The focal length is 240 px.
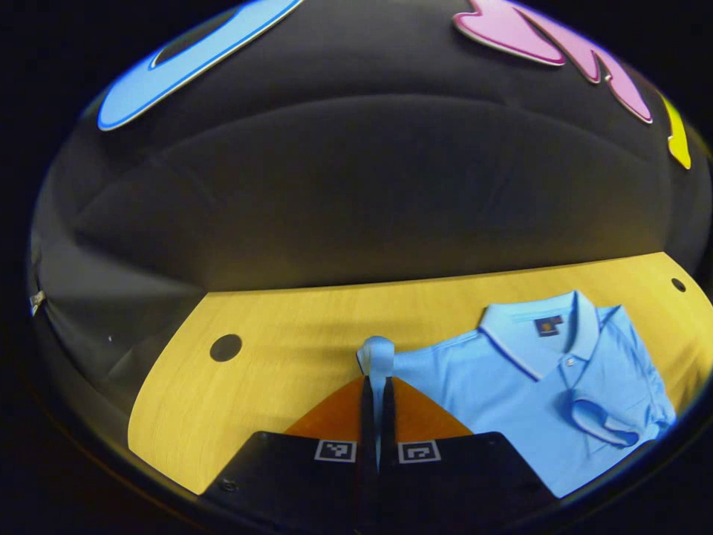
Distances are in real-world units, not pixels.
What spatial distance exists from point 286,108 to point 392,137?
85 mm

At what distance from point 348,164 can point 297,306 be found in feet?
0.772

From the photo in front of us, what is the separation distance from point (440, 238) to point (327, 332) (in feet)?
0.608

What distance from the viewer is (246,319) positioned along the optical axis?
0.324 metres

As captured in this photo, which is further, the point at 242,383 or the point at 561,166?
the point at 242,383

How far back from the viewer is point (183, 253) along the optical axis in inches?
10.53

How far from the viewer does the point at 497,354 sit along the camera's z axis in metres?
0.207

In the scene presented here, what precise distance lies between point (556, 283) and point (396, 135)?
33.0cm

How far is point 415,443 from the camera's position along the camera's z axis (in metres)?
0.061

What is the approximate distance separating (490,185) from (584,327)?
221mm

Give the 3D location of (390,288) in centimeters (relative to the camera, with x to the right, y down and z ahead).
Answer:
(4.7, 3.4, 33.5)

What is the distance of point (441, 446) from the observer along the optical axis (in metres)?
0.056

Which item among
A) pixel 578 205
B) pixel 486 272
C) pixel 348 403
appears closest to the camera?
pixel 348 403

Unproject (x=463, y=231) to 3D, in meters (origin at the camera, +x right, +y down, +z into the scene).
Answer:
(0.116, -0.046, 0.242)

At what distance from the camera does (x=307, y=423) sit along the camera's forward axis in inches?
3.25

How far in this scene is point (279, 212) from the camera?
0.724 feet

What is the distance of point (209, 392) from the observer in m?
0.214

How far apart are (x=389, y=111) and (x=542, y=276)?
0.338 m

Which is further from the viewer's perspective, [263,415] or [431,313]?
[431,313]

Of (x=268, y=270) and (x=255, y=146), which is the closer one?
(x=255, y=146)

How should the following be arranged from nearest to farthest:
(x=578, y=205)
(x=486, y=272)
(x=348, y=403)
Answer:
(x=348, y=403) → (x=578, y=205) → (x=486, y=272)

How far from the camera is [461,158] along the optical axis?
0.163 m

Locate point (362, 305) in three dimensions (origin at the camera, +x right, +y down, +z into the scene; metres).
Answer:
(0.008, 0.057, 0.319)
